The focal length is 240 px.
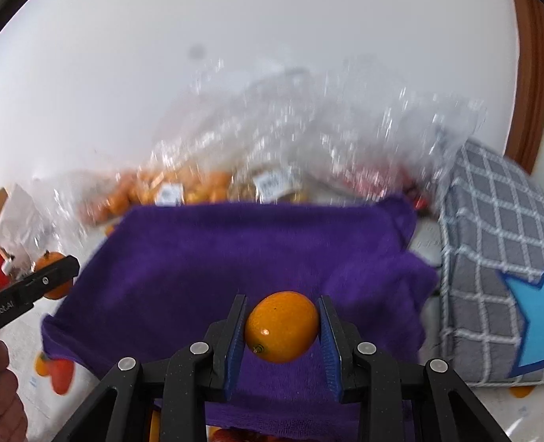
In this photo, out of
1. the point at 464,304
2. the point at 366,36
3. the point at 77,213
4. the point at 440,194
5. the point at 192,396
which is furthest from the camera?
the point at 77,213

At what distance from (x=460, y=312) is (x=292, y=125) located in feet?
0.959

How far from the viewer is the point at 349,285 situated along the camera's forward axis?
19.1cm

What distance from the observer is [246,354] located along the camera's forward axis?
16.7 centimetres

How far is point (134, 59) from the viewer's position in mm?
313

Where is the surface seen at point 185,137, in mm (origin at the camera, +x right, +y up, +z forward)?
(-142, 138, 367)

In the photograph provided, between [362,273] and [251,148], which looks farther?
[251,148]

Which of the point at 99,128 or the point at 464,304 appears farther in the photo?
the point at 99,128

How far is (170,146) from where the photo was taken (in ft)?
1.212

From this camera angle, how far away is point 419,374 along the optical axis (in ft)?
0.191

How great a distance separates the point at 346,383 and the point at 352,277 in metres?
0.142

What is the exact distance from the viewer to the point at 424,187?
23.7 cm

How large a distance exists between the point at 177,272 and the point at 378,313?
20.2cm

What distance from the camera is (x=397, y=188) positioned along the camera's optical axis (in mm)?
258

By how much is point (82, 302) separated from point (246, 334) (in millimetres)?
232

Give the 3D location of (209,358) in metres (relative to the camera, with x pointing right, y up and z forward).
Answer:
(-0.022, -0.046, 0.071)

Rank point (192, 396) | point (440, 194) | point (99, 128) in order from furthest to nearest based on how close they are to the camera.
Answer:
point (99, 128)
point (440, 194)
point (192, 396)

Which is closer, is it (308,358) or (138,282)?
(308,358)

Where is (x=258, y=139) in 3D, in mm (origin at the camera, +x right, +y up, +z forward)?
(-20, 117, 338)

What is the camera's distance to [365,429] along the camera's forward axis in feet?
0.128

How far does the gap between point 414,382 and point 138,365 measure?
9.1 cm

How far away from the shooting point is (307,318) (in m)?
0.097

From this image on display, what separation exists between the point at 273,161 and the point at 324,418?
0.921 feet
